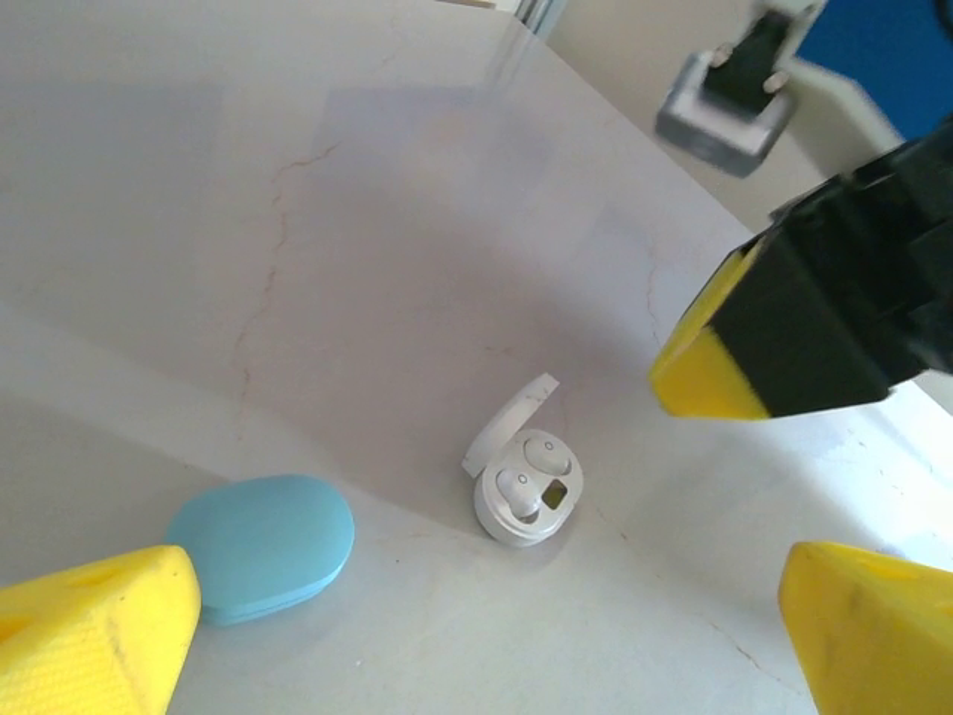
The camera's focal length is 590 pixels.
> Determine whether the white case seen at x=524, y=507 is within 350 millimeters of the end-effector fingertips. Answer in JSON.
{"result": true}
> The closed light blue case seen at x=264, y=544: still ahead of the fingertips after they advance 100 millimeters in the direction they face? Answer in JSON.
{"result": false}
> Align with the closed light blue case seen at x=264, y=544: left or right? Answer in JSON.
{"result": "left"}
